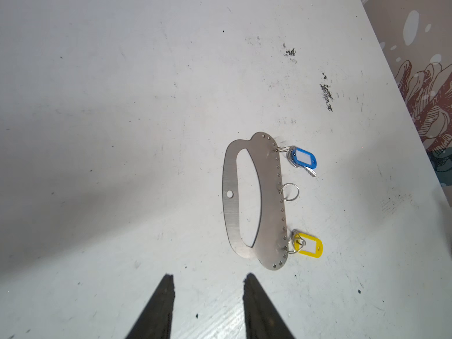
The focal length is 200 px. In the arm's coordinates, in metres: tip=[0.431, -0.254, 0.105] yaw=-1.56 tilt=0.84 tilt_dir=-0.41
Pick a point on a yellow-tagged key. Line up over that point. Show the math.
Yellow-tagged key: at (309, 247)
Going straight down, the gripper lands at: (163, 261)
Gap right in the picture: about 0.180 m
Gap up in the picture: about 0.004 m
Picture right, in the arm's axes = (cos(yaw), sin(yaw)) = (cos(-1.56), sin(-1.56)) = (0.011, -1.000)
Picture up, in the arm's axes = (-sin(yaw), cos(yaw)) = (1.000, 0.011)
Move = gap right * picture right + gap up * picture up = 0.180 * (0.011, -1.000) + 0.004 * (1.000, 0.011) = (0.006, -0.180) m
Target = tip + move = (0.431, -0.254) + (0.006, -0.180) = (0.437, -0.434) m
Length of the move = sqrt(0.006^2 + (-0.180)^2) = 0.180 m
Lined up before the move (within 0.02 m)? 0.180 >= 0.02, so no
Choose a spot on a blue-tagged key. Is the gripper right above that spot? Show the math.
Blue-tagged key: at (305, 159)
Going straight down, the gripper lands at: (163, 261)
Gap right in the picture: about 0.190 m
Gap up in the picture: about 0.112 m
Picture right, in the arm's axes = (cos(yaw), sin(yaw)) = (cos(-1.56), sin(-1.56)) = (0.011, -1.000)
Picture up, in the arm's axes = (-sin(yaw), cos(yaw)) = (1.000, 0.011)
Move = gap right * picture right + gap up * picture up = 0.190 * (0.011, -1.000) + 0.112 * (1.000, 0.011) = (0.114, -0.189) m
Target = tip + move = (0.431, -0.254) + (0.114, -0.189) = (0.545, -0.443) m
Length of the move = sqrt(0.114^2 + (-0.189)^2) = 0.221 m
Lined up (within 0.02 m)? 0.221 >= 0.02, so no
